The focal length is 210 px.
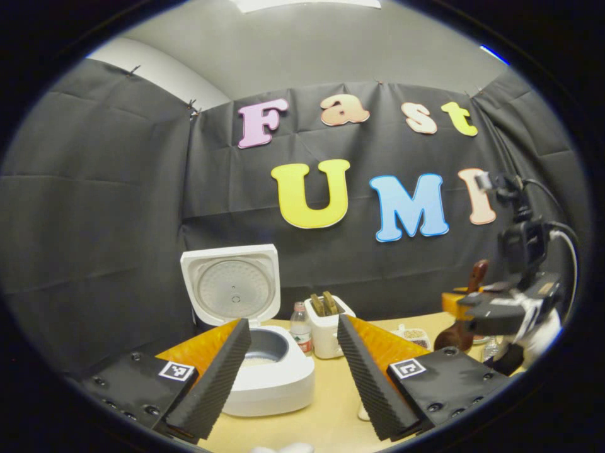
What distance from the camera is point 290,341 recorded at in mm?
443

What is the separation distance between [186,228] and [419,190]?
1.200m

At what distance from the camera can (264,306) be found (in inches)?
21.36

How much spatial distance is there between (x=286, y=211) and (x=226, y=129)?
67.2cm

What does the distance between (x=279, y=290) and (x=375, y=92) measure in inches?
48.28

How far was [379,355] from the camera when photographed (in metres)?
0.081

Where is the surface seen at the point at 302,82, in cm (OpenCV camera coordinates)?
(3.1, -215.8, 200.8)

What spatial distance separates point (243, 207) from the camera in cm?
94.1

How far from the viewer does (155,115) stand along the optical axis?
0.714m

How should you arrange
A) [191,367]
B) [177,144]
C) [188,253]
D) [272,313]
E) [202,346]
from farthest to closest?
[177,144], [272,313], [188,253], [202,346], [191,367]

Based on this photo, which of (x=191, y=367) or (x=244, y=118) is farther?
(x=244, y=118)

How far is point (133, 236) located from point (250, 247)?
2.002 ft

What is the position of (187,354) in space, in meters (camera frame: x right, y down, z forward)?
(-0.063, 0.081, 0.076)

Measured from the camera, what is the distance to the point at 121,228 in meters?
0.583

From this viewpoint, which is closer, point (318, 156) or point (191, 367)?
point (191, 367)

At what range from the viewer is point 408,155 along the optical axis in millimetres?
812

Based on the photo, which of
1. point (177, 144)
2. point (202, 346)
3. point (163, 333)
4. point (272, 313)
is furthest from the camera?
point (177, 144)

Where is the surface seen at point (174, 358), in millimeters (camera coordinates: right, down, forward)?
(-68, 81, 68)

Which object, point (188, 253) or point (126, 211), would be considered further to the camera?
point (126, 211)

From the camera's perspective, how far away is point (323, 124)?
903 millimetres

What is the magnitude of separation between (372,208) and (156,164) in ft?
3.534

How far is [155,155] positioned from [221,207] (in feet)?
1.619

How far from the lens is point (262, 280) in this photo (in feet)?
1.717
